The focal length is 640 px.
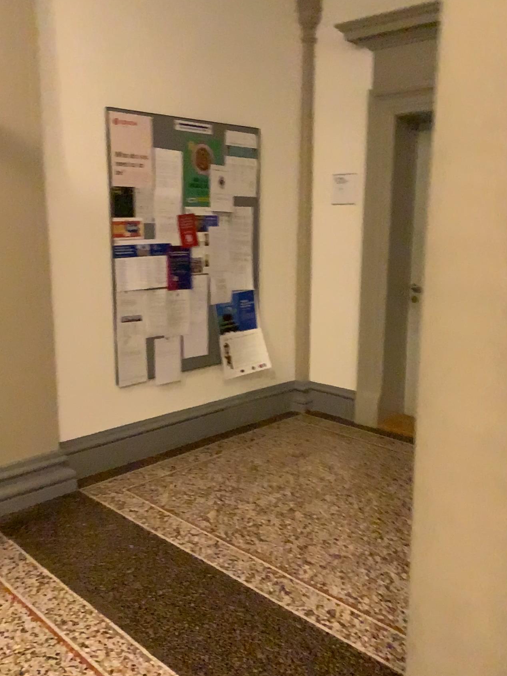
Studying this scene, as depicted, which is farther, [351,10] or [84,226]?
[351,10]

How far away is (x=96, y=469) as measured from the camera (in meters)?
3.76

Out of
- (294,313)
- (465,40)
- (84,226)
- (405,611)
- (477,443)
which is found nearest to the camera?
(465,40)

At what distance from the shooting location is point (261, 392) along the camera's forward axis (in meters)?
4.77

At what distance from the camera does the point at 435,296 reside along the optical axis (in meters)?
1.39

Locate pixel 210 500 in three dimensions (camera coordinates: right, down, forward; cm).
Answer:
(-23, 86, 340)

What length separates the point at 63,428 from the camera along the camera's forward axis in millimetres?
3642

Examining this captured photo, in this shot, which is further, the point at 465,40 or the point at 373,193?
the point at 373,193

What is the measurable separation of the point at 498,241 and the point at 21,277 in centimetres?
264

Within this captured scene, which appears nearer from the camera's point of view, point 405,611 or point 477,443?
point 477,443

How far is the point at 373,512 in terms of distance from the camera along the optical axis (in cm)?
330

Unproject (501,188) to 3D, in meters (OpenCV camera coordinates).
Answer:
(0.49, -0.30, 1.26)

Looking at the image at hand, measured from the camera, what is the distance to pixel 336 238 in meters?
4.67

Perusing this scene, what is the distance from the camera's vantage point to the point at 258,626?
93.7 inches

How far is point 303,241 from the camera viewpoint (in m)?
4.84

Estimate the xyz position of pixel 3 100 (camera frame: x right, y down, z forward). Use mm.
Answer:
(-1219, -1156, 3075)

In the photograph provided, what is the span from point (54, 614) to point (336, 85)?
375 centimetres

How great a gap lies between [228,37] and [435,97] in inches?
128

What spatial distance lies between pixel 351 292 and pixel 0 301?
2421 millimetres

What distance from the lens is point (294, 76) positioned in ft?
15.1

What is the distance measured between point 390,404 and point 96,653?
9.60 feet

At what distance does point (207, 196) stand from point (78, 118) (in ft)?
3.33

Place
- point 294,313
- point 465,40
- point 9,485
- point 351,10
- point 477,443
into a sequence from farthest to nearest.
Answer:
1. point 294,313
2. point 351,10
3. point 9,485
4. point 477,443
5. point 465,40
